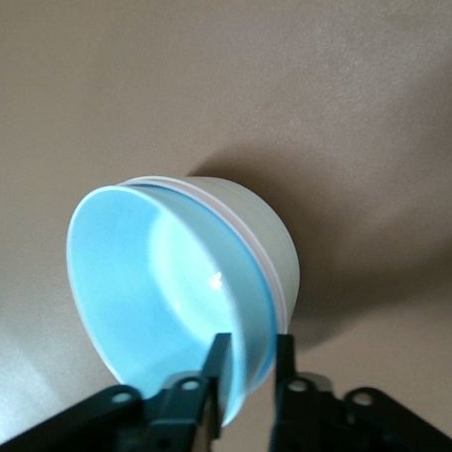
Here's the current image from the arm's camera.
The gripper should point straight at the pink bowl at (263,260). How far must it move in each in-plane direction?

Jog 4 mm to the right and 41 mm up.

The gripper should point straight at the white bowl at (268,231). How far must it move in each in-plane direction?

Jog 5 mm to the right and 51 mm up.

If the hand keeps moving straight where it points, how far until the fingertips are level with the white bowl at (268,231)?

24 mm in the pointing direction.

